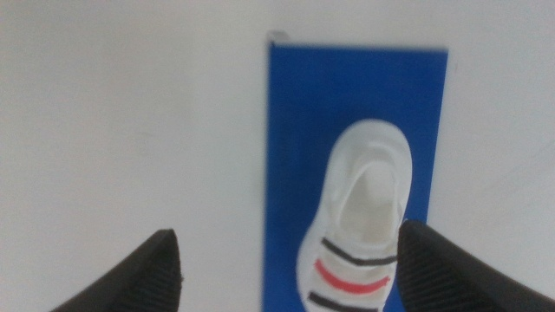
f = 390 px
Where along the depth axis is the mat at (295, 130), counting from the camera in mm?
about 252 millimeters
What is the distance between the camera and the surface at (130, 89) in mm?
about 267 millimeters
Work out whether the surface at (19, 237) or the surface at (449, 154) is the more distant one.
the surface at (19, 237)
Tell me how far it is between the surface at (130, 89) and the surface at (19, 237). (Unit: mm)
about 146 millimeters
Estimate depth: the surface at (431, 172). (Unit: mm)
about 243 millimeters
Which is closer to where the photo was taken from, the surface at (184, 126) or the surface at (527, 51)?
the surface at (527, 51)
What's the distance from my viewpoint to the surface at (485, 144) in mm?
about 235 millimeters
